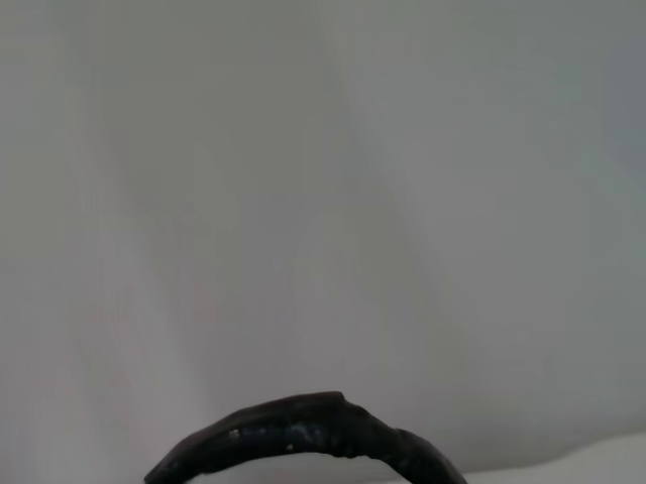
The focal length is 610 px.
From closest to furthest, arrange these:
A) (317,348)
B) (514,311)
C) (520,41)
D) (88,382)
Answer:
(520,41) → (514,311) → (317,348) → (88,382)

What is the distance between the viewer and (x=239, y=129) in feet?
1.574

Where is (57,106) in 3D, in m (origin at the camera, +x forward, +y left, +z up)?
(0.552, 0.244, 0.123)

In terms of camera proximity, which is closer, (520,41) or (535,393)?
(520,41)

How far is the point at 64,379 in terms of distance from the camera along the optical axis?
0.666 metres

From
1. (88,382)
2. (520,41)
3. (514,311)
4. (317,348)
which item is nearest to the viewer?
(520,41)

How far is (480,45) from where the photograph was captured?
38.6 centimetres

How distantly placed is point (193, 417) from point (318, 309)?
0.640ft

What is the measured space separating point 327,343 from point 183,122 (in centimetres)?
21.6

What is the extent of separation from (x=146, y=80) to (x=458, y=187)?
26.8 cm

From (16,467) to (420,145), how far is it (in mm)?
664

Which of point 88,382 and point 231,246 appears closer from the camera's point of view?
point 231,246

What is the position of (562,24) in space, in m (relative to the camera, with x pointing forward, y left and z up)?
(0.365, -0.137, 0.129)

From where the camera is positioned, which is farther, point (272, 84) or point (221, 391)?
point (221, 391)

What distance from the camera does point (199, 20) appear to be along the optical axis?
467mm

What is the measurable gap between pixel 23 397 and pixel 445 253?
1.764 ft

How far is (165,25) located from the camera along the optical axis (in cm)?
48.1

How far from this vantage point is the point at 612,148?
380 millimetres

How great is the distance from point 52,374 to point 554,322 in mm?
525

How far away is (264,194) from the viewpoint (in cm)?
48.7

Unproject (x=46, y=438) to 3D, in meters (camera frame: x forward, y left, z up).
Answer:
(0.714, 0.327, -0.226)

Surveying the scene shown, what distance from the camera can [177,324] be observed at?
569 millimetres

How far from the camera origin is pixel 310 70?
0.440m
